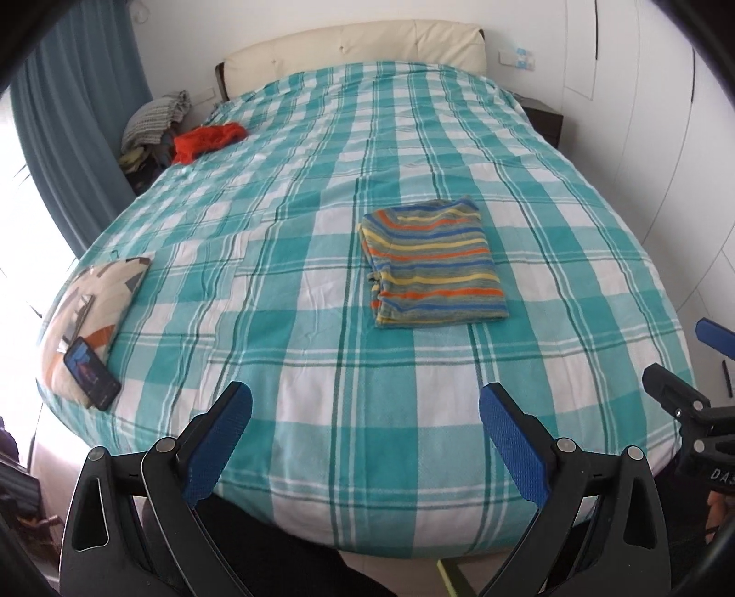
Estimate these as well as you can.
### Is the distance from the camera to point 319,509 smaller than the distance from the camera to the folded striped knit garment seen at 432,267?
Yes.

### Which has the larger depth value, the crumpled red garment seen at 207,140 or point 217,345?
The crumpled red garment seen at 207,140.

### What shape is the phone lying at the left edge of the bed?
Rectangular with rounded corners

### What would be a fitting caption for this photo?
Robot grippers facing a neatly covered bed

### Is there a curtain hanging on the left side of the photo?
Yes, a curtain hangs on the left side.

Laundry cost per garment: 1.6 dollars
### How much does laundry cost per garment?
Laundry costs 1.6 dollars per garment.

